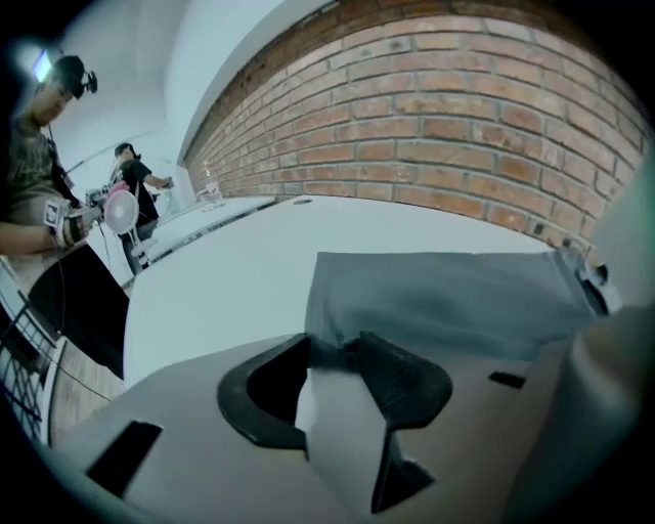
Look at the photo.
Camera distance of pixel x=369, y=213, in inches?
13.9 inches.
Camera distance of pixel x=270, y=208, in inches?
19.1 inches.
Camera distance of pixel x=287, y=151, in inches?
20.7 inches.
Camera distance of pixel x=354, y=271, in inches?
7.0 inches.
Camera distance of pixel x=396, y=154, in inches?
13.2 inches.
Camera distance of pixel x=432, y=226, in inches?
10.8 inches.
